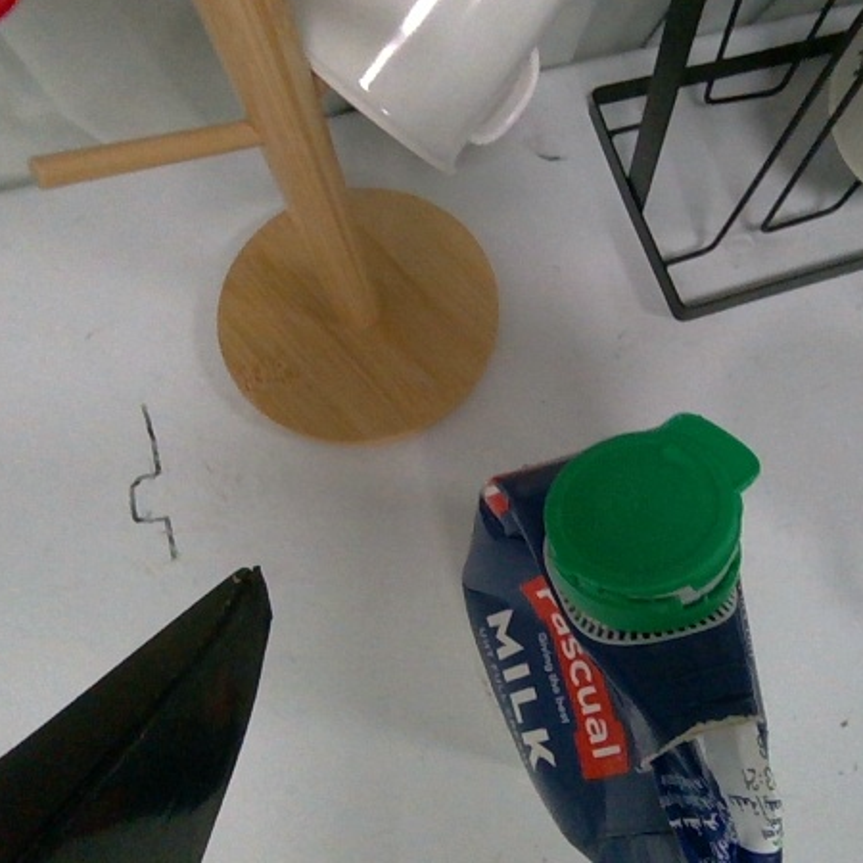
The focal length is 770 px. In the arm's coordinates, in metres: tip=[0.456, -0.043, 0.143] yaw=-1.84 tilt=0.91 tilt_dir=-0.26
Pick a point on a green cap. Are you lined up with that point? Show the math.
Green cap: pixel (643, 520)
Going straight down, the gripper lands at: (554, 599)
Error right in the picture: about 0.014 m
Error up in the picture: about 0.012 m
Picture right, in the arm's axes = (cos(yaw), sin(yaw)) = (cos(-1.84), sin(-1.84)) = (-0.266, -0.964)
Picture up, in the arm's axes = (-sin(yaw), cos(yaw)) = (0.964, -0.266)
Move = error right * picture right + error up * picture up = 0.014 * (-0.266, -0.964) + 0.012 * (0.964, -0.266) = (0.008, -0.017) m
New position = tip + move = (0.456, -0.043) + (0.008, -0.017) = (0.464, -0.060) m
Length of the move = sqrt(0.008^2 + (-0.017)^2) = 0.019 m
Lined up (within 0.02 m)? 0.019 < 0.02, so yes
